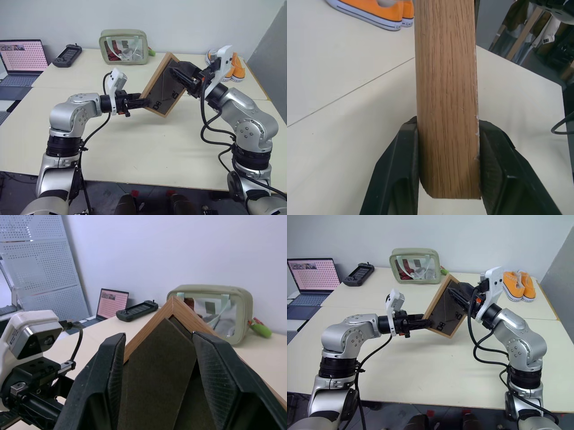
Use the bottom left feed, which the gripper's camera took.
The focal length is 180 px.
As far as I can tell, the fold-out stand at (157, 363) is 5.3 inches from the camera.
From where the picture was taken, the point at (6, 347) is about 6.6 inches away.
Of the two, the point at (223, 334) and the point at (54, 366), the farther is the point at (223, 334).
As the crow flies, the point at (229, 390) to the fold-out stand at (157, 363) is 3.0 inches.
From the viewpoint of this photo, the point at (144, 344) is 6.0 inches away.
The range from the camera to the point at (63, 372) is 8.2 inches.
From the viewpoint of this photo, the point at (144, 315) is 33.9 inches away.
